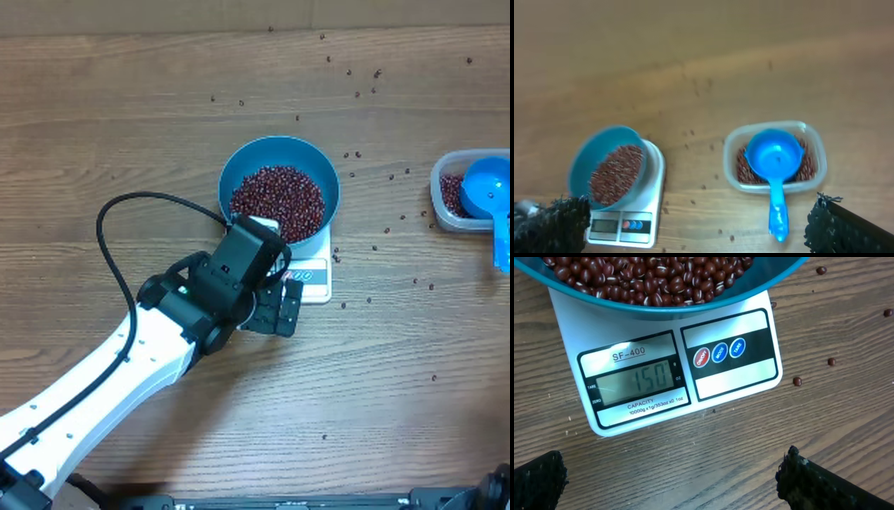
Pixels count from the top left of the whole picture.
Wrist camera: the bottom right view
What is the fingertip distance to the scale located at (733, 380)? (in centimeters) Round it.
10
